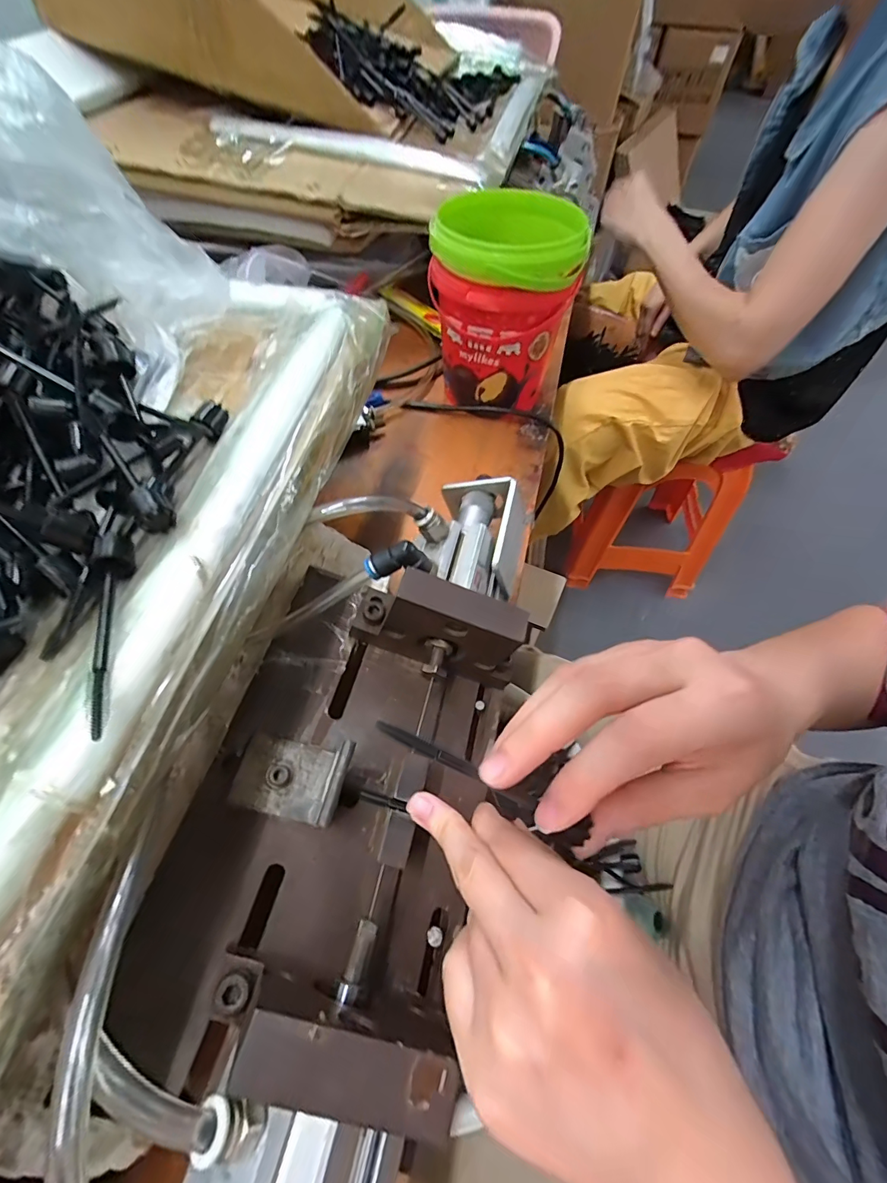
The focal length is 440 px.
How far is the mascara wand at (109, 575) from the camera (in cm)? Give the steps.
Edge pixels: (108, 529), (100, 739)
Real size ≈ 7.8 cm
Size in the image = √((108 − 100)² + (739 − 529)²) = 210 px
Distance = focal length × real size ÷ size in the image = 440 × 7.8 ÷ 210 = 16.3 cm
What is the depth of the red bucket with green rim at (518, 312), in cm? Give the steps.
Edge pixels: (509, 188), (509, 409)
Real size ≈ 21.8 cm
Size in the image = 409 − 188 = 221 px
Distance = focal length × real size ÷ size in the image = 440 × 21.8 ÷ 221 = 43.4 cm
